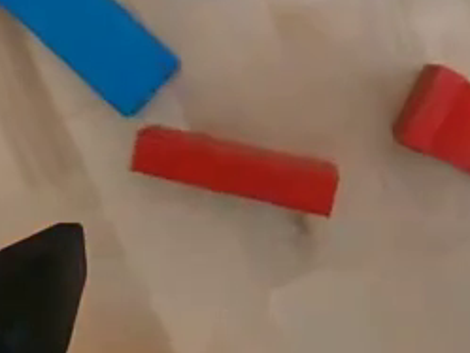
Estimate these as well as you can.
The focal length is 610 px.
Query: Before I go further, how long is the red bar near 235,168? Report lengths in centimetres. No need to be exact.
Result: Approximately 7 cm.
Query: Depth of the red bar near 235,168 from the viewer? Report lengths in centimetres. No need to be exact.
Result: Approximately 22 cm.
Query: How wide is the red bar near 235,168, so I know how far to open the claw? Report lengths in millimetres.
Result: Approximately 20 mm.
